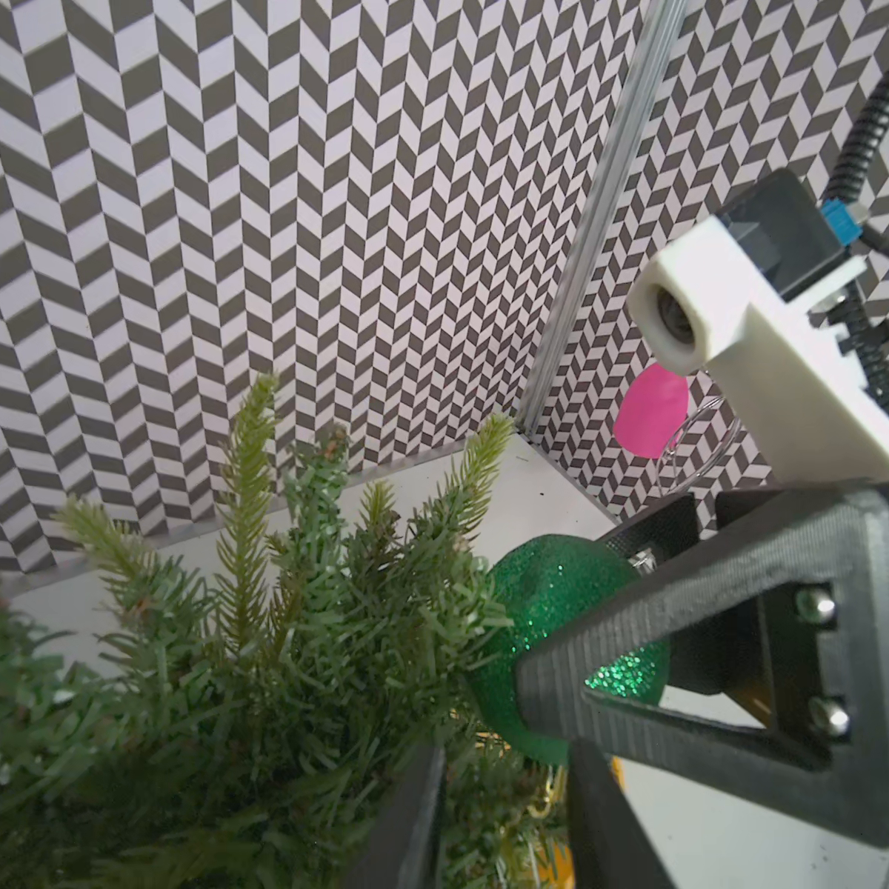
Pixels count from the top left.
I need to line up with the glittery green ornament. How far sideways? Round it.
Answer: 2 centimeters right
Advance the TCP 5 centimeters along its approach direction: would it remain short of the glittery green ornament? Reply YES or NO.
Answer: NO
